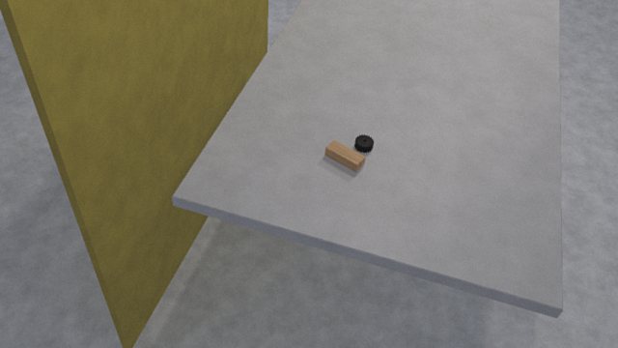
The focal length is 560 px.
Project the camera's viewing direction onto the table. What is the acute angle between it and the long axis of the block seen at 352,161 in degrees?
58
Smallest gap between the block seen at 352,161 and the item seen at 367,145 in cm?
2.5
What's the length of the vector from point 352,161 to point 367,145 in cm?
6.7
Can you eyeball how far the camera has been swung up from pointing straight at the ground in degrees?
44
